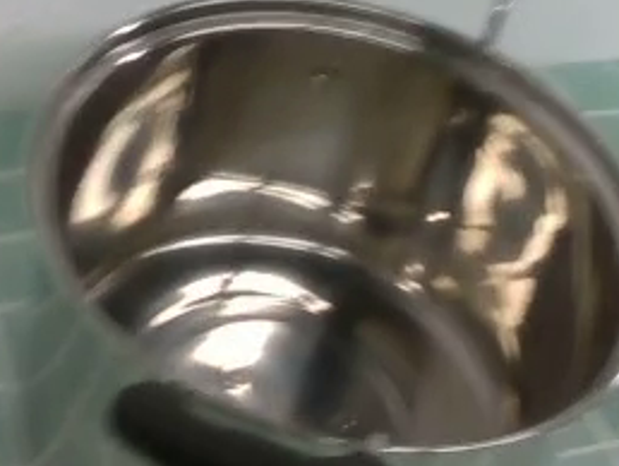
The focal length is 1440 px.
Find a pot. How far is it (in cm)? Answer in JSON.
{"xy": [351, 258], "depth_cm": 64.1}
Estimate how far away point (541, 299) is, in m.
0.582
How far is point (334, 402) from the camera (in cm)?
59.8
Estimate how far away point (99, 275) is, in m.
0.593
